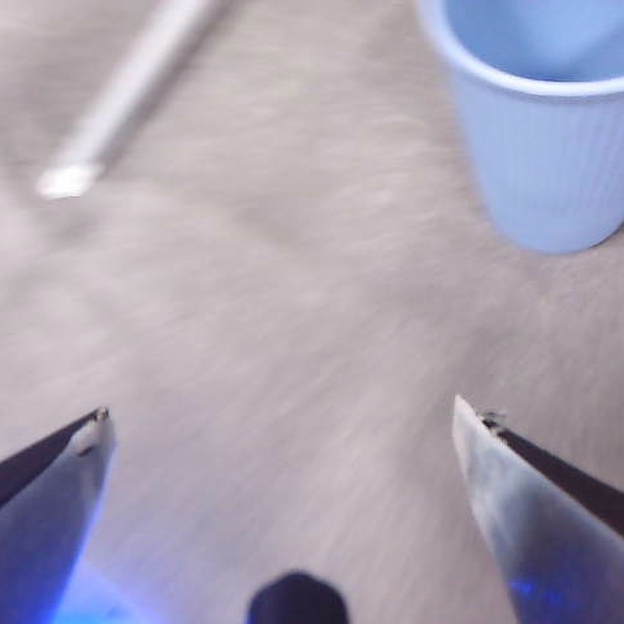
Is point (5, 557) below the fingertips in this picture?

Yes.

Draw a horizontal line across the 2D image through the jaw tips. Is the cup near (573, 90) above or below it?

In the 2D image, the cup near (573, 90) is above the jaw tips.

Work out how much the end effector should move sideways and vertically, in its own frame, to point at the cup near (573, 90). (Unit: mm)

Aligning the claw with the cup near (573, 90) in the gripper's own frame takes 74 mm to the right and 70 mm up.

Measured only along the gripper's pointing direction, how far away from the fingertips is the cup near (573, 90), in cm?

Depth-wise, along the approach, the cup near (573, 90) lies in front of the fingers by 4.6 cm.

